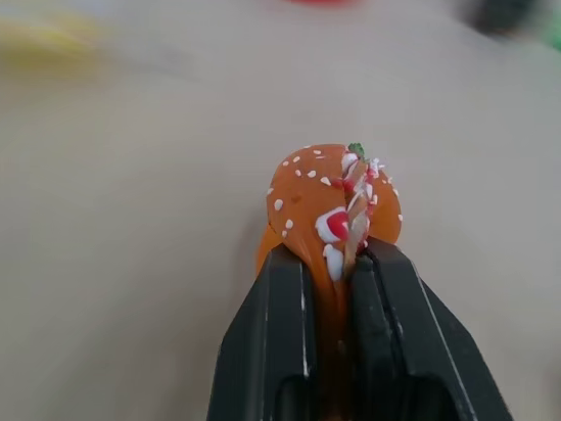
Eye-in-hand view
Input: What's the depth to the round snack at (330, 206), in cm? Roughly is fine. Number only.
Output: 8
Input: How much farther from the camera is the point at (295, 173) than the point at (343, 395), in cm? Roughly is fine. Number only.
Output: 2
Input: camera to the point at (358, 221) distance pls
(in cm) Roughly is fine. Number only.
Output: 8
